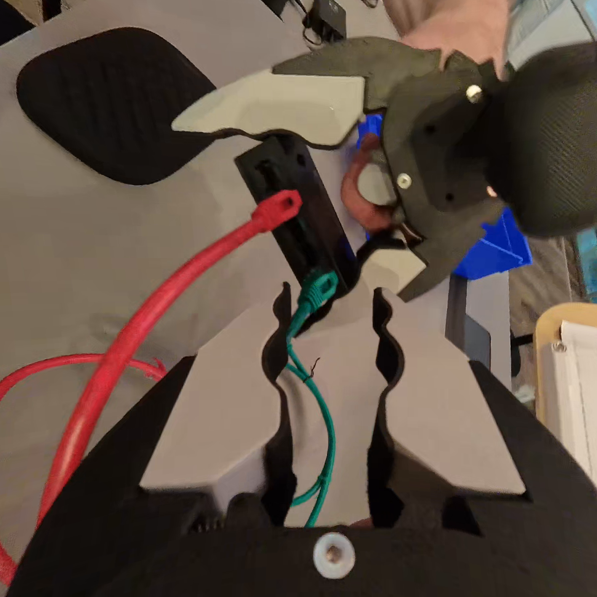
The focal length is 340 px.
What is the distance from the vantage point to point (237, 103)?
0.163 m

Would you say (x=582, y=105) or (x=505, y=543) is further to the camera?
(x=582, y=105)

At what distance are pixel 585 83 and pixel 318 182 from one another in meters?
0.136

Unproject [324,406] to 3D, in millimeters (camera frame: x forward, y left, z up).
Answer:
(327, -28, -109)

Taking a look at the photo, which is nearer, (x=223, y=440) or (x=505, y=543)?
(x=505, y=543)

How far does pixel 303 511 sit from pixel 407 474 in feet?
0.945

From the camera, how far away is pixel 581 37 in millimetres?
3728

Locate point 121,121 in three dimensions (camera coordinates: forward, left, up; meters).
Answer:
(0.342, 0.157, 0.158)

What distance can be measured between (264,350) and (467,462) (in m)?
0.058

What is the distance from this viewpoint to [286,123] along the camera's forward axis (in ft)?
0.529

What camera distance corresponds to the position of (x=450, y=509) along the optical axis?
0.058 m

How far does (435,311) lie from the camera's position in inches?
20.33

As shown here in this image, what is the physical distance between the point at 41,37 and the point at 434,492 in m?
0.471

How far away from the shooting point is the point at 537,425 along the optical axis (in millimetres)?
68

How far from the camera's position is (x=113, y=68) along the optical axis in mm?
358

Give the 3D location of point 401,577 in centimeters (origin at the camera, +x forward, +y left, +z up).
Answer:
(4.3, -1.5, -3.9)

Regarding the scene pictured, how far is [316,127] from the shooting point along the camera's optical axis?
0.524 feet

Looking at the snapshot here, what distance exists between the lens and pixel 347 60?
0.149 m

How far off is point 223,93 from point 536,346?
1.164ft

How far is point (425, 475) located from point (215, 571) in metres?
0.039
